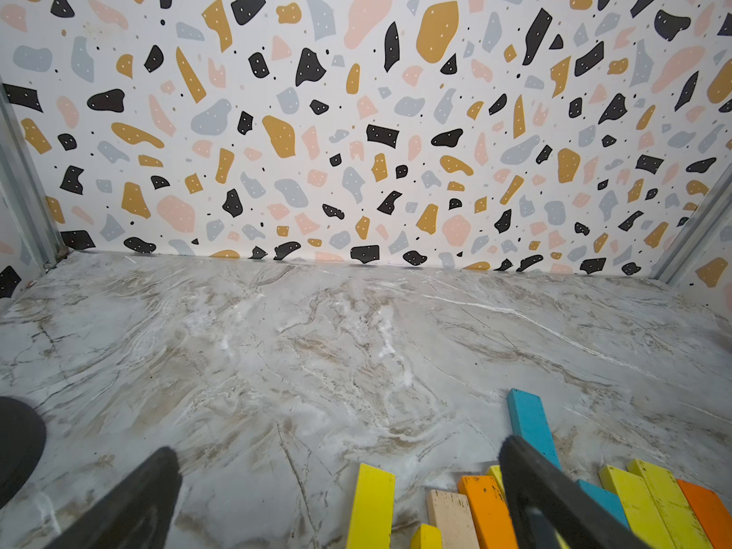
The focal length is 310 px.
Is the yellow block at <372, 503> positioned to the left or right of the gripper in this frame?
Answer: The yellow block at <372, 503> is positioned to the gripper's right.
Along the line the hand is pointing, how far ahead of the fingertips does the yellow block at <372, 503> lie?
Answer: Moving straight along its axis, the tool tip reaches the level of the yellow block at <372, 503> after 7.5 cm.
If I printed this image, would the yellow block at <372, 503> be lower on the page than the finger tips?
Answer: Yes.
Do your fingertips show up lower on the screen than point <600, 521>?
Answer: No.
